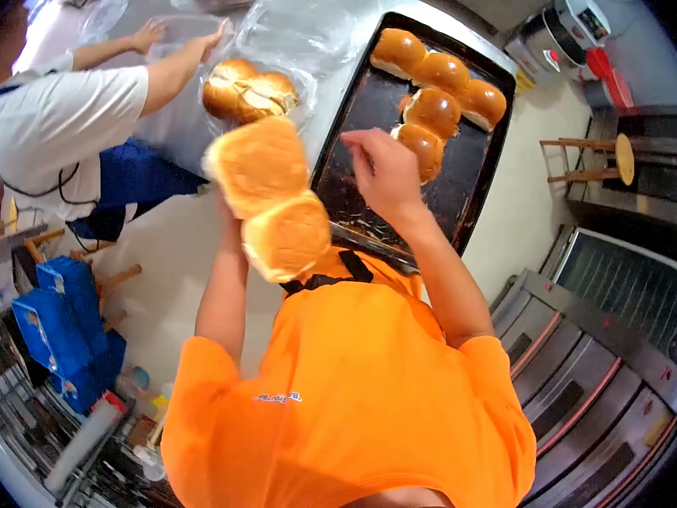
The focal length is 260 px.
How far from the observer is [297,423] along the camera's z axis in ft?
0.643

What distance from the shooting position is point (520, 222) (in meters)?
2.164

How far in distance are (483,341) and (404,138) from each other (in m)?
0.428

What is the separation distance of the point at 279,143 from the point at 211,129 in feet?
1.167

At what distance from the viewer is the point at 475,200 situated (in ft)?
1.914

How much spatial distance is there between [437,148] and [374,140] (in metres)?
0.279

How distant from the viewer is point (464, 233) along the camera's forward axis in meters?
0.607

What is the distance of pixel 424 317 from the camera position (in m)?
0.441

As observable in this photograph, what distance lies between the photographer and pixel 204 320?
16.42 inches

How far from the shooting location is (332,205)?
61.3 cm

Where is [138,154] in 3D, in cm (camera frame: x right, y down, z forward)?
(-59.3, -29.5, 56.8)

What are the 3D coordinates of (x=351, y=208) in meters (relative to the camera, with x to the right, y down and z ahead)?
(0.031, -0.107, 0.612)

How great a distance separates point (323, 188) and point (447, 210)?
1.011 feet

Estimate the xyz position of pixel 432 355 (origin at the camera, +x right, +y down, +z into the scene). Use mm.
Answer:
(131, 140, 327)

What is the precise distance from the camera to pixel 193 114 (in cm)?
60.3

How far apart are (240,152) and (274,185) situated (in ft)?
0.216

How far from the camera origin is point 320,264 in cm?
53.5
